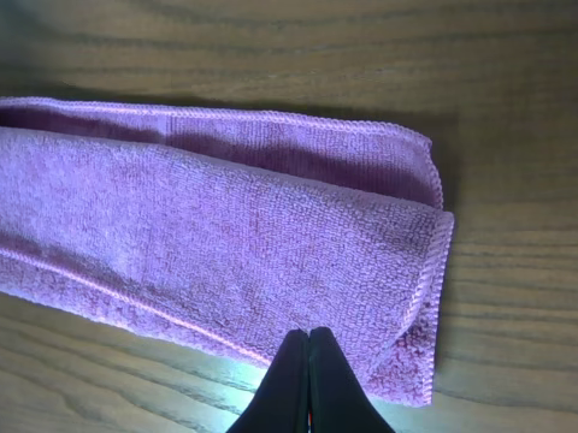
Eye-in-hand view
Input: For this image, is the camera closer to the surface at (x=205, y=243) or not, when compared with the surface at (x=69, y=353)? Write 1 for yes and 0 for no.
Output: 1
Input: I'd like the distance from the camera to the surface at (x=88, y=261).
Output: 210 millimeters.
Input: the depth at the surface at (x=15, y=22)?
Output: 235 millimeters.
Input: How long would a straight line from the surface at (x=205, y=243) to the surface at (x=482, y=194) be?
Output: 121 millimeters.
